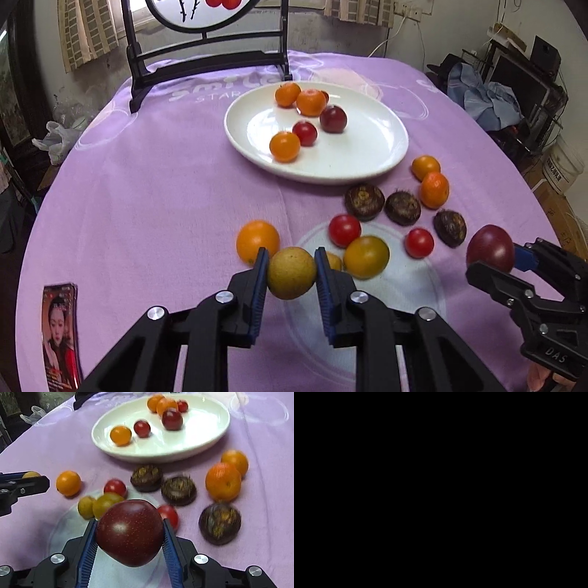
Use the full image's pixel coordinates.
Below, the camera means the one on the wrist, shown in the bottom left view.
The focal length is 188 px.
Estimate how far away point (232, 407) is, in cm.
34.3
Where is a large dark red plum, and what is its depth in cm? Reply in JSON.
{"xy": [131, 532], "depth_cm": 9.6}
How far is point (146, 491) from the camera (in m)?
0.24
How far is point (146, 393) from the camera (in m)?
0.53
